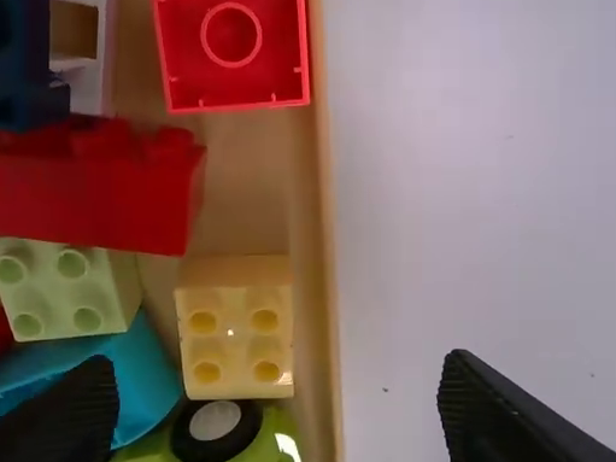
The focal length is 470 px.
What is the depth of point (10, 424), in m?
0.065
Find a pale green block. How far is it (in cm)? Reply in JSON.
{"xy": [63, 288], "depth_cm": 12.4}
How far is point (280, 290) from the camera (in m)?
0.126
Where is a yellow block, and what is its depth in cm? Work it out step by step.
Position in the image: (234, 331)
Endpoints: (233, 256), (235, 398)
Apparent size = sqrt((235 - 233)^2 + (398 - 256)^2) = 142 px
Physical size: about 4.2 cm
Depth = focal length * physical size / apparent size = 470 * 4.2 / 142 = 13.9 cm
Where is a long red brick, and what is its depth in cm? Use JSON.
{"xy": [45, 186], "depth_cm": 10.3}
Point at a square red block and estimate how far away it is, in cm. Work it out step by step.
Position in the image: (232, 29)
Endpoints: (157, 36), (307, 25)
Apparent size = sqrt((307 - 157)^2 + (36 - 25)^2) = 150 px
Physical size: about 3.1 cm
Depth = focal length * physical size / apparent size = 470 * 3.1 / 150 = 9.7 cm
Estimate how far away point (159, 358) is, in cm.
14.6
